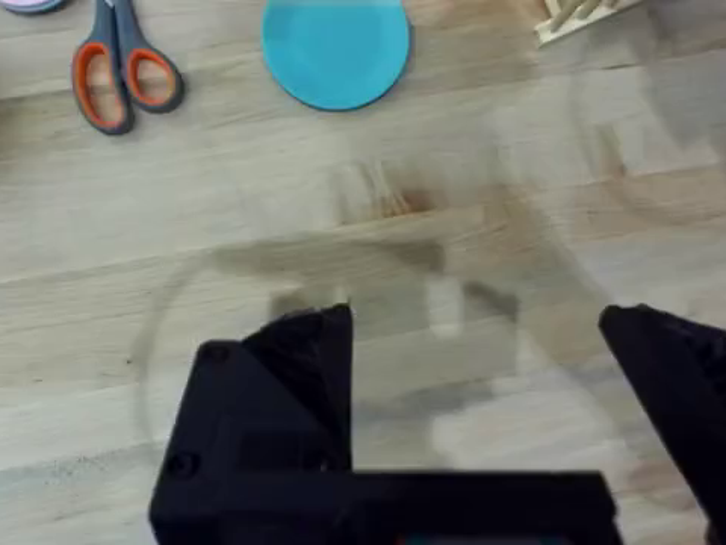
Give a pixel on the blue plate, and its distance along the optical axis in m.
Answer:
[336,49], 0.432 m

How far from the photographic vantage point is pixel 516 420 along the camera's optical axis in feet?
1.442

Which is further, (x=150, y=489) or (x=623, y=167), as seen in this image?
(x=623, y=167)

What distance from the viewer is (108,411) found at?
0.413 meters

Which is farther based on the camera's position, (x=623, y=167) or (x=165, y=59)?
(x=623, y=167)

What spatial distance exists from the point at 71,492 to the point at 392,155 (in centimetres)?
35.5

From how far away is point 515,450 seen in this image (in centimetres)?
43.9

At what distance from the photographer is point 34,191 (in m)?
0.413

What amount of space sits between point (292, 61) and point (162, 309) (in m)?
0.216

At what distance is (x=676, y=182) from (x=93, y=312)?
0.475 metres

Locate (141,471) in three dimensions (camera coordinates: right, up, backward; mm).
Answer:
(-168, -151, -413)

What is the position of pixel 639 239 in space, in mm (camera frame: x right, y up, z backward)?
(224, 26, -452)

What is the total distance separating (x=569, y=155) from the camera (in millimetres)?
450

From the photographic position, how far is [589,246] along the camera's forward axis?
0.449 m

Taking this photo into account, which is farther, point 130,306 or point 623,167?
point 623,167

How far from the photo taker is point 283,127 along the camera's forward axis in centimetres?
43.1

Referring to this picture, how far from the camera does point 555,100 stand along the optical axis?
0.450 metres

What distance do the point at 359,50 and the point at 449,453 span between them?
32.4 cm
